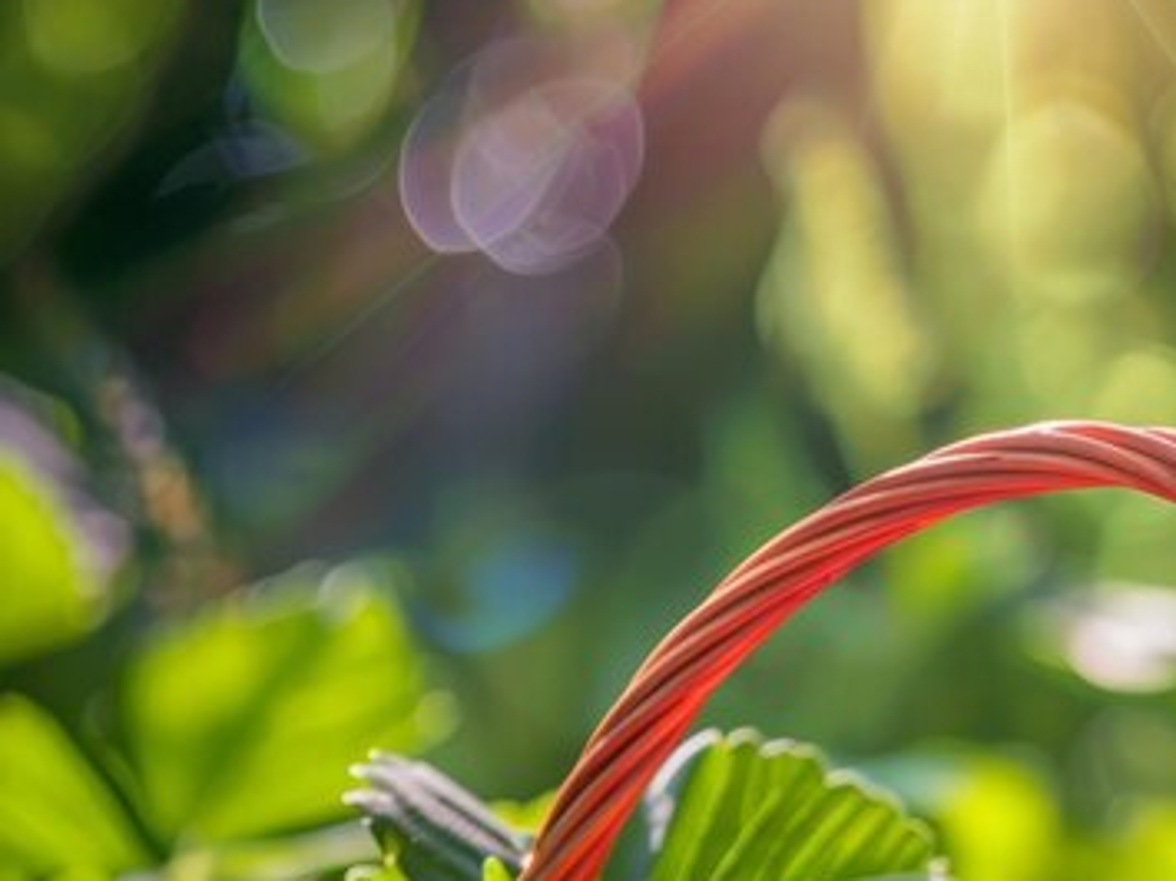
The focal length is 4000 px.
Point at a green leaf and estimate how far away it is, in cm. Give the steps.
Location: (776, 856)
Endpoints: (650, 849), (945, 869)
Size in the image = √((945 − 650)² + (869 − 849)²) = 296 px
Physical size ≈ 5.6 cm
Distance = focal length × physical size ÷ size in the image = 4000 × 5.6 ÷ 296 = 75.7 cm
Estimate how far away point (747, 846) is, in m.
0.763
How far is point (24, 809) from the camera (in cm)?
82.4
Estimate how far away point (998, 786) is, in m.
0.937
